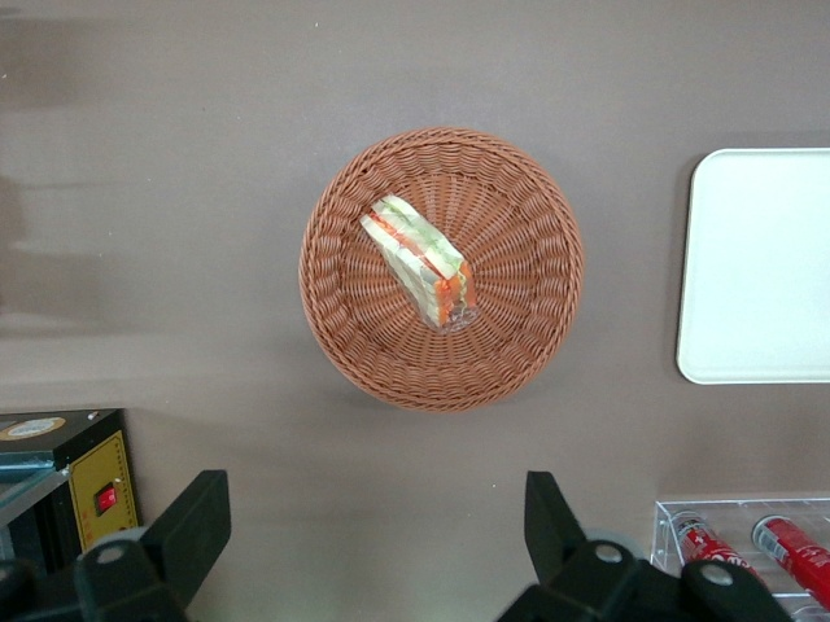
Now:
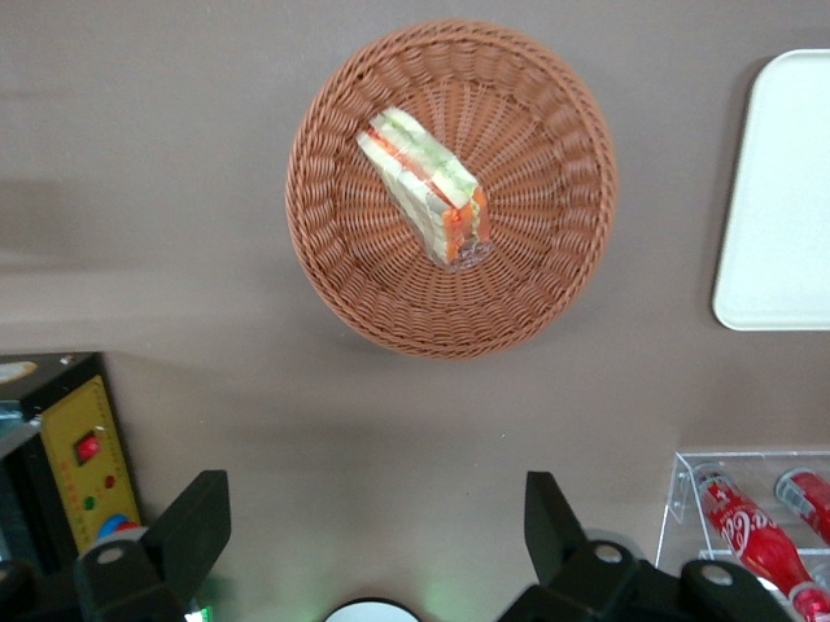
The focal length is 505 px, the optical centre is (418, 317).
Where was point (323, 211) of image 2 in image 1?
[331, 282]
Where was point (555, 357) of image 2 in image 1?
[539, 410]
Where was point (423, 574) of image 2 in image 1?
out of view
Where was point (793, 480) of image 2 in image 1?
[767, 526]
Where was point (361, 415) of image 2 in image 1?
[361, 467]
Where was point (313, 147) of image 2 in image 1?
[323, 227]
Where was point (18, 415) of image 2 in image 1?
[51, 464]
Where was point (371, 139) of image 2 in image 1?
[373, 221]
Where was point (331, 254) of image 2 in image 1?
[337, 319]
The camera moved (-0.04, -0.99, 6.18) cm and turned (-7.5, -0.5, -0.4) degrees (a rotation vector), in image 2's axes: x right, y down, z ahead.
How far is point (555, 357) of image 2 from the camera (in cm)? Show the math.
In image 1: (539, 410)
Lens distortion: small
With the camera's turn undone = (539, 410) rotated by (7.5, 0.5, 0.4) degrees = (541, 344)
Shift in x = 541 - 555 = -14 px
Pixels from centre = 541 - 418 = 123 px
Depth = (focal length * move right - pixels from centre * move ahead) / shift = (505 * (-0.04) - 123 * 6.18) / (-14) = (-20.2 - 760.14) / (-14) = -780.34 / (-14) = 55.7 cm
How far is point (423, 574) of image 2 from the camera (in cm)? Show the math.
In image 1: out of view, so can't triangulate
Depth: about 64.6 cm
